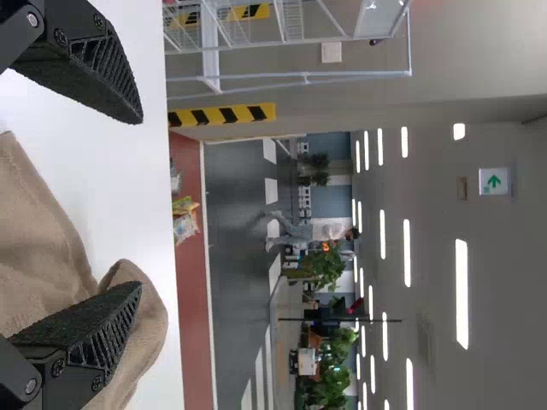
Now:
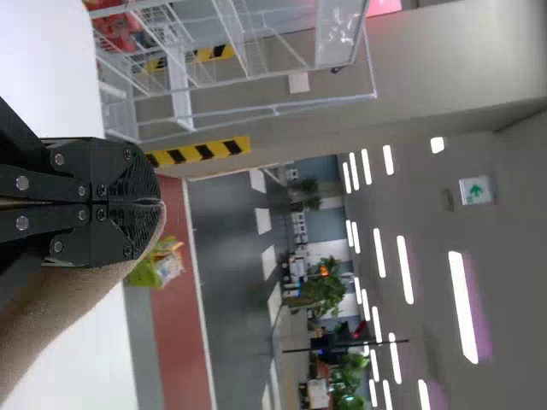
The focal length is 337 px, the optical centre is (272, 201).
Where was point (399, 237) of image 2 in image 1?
[405, 222]
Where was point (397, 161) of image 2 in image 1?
[413, 144]
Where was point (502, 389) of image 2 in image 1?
[488, 375]
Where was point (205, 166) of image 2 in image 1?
[225, 130]
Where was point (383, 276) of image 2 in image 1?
[383, 257]
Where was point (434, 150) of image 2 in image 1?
[455, 137]
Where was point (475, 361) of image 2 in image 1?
[466, 346]
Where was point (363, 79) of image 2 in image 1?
[400, 55]
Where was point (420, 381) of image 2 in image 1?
[408, 360]
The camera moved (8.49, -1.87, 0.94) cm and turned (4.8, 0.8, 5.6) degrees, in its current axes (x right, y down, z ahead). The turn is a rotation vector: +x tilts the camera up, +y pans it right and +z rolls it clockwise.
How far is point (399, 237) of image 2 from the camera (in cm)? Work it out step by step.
Match in image 1: (405, 222)
Lens distortion: small
Without the rotation = (405, 222) rotated by (-4.8, -0.8, -5.6) degrees = (403, 237)
Shift in x = 403 - 399 = 4 px, too small to triangulate
Depth ≈ 617.0 cm
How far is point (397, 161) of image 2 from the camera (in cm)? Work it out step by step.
Match in image 1: (413, 144)
Lens distortion: small
Without the rotation = (413, 144) rotated by (-4.8, -0.8, -5.6) degrees = (401, 160)
Shift in x = 401 - 397 = 4 px, too small to triangulate
Depth ≈ 582.5 cm
